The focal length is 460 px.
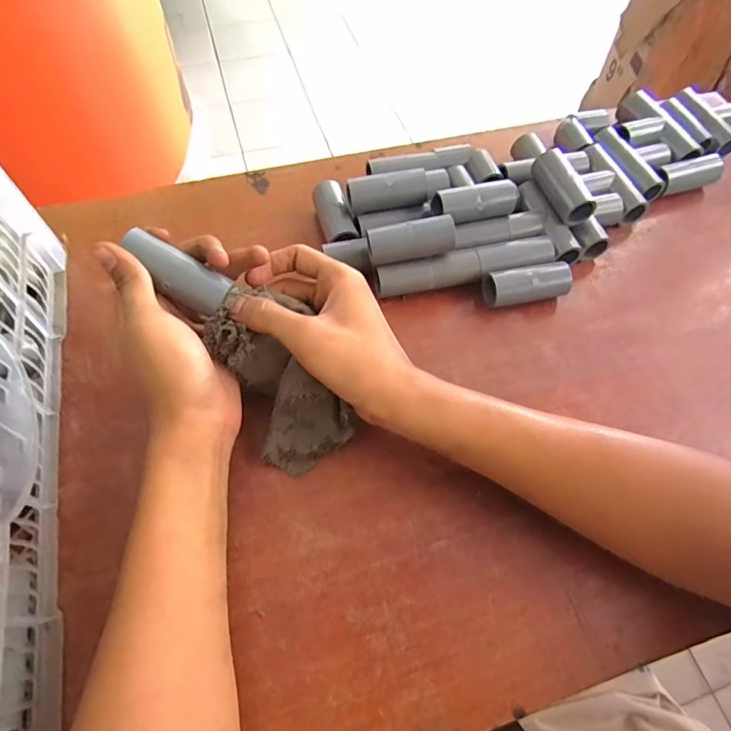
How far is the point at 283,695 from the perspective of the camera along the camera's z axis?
0.847ft

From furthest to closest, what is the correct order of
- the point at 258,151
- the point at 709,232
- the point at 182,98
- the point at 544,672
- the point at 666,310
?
the point at 258,151
the point at 182,98
the point at 709,232
the point at 666,310
the point at 544,672

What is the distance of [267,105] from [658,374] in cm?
175.1

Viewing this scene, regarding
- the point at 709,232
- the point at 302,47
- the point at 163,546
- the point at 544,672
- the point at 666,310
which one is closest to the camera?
the point at 163,546

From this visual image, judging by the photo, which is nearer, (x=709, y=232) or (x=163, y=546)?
(x=163, y=546)

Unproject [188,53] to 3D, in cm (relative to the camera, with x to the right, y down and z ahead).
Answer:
(-71.9, -126.6, 185.6)

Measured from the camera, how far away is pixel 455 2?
180.6 cm

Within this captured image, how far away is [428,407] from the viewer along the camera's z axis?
10.63 inches

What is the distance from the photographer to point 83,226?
42.5 centimetres

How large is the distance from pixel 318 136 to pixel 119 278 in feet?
4.991

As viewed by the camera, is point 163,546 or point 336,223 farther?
point 336,223

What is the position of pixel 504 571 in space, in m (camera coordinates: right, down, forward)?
(0.089, 0.133, 0.294)

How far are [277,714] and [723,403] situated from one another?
38.1cm

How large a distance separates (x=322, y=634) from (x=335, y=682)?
2.5cm

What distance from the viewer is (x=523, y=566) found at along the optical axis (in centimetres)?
29.6

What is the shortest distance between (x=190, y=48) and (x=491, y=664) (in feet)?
7.642

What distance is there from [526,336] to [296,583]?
0.847 feet

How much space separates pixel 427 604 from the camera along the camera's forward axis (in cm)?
28.4

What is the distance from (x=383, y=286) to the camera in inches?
14.69

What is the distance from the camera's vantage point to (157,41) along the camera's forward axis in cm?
83.9

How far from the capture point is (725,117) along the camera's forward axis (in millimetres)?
510

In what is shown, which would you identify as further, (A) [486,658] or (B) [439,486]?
(B) [439,486]

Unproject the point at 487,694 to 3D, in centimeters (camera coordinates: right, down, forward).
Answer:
(7.0, 18.9, 26.2)
